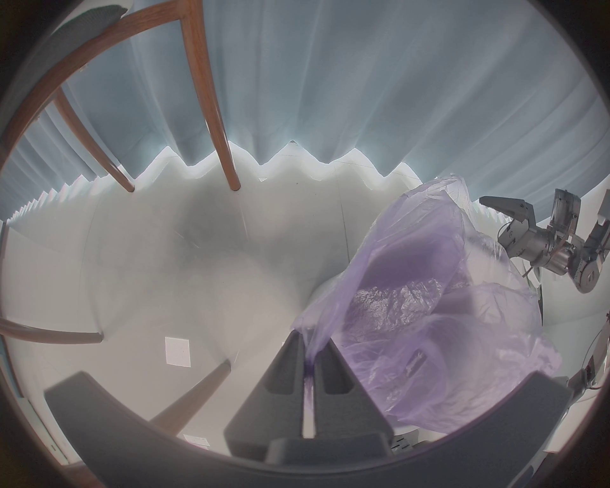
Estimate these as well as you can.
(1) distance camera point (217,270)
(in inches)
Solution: approximately 13.7in
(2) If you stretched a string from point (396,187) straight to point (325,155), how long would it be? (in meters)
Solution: approximately 0.326m
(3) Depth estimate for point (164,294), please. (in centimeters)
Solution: approximately 30.4cm
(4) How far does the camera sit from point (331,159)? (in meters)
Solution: approximately 0.445m
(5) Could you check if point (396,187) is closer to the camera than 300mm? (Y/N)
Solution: N
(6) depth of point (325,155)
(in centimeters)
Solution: approximately 43.3cm
